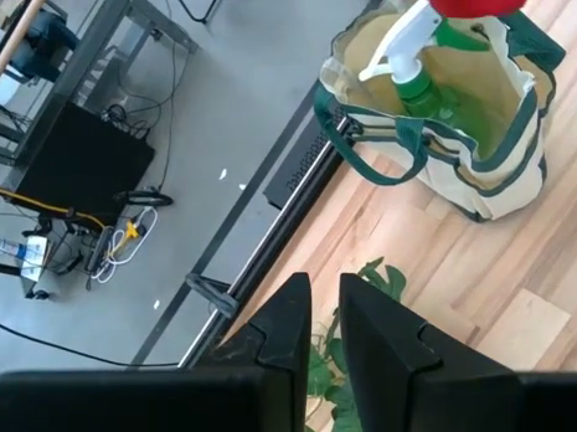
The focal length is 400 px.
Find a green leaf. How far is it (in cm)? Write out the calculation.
Position in the image: (320, 376)
Opposite edges: (318, 394), (321, 356)
Apparent size = √((321 − 318)² + (394 − 356)²) = 38 px
Physical size ≈ 3.2 cm
Distance from the camera = focal length × physical size ÷ apparent size = 400 × 3.2 ÷ 38 = 33.7 cm
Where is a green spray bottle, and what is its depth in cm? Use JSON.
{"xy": [423, 29], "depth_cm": 31.8}
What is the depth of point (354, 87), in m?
0.396
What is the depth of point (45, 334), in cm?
248.2
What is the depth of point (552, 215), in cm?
35.9
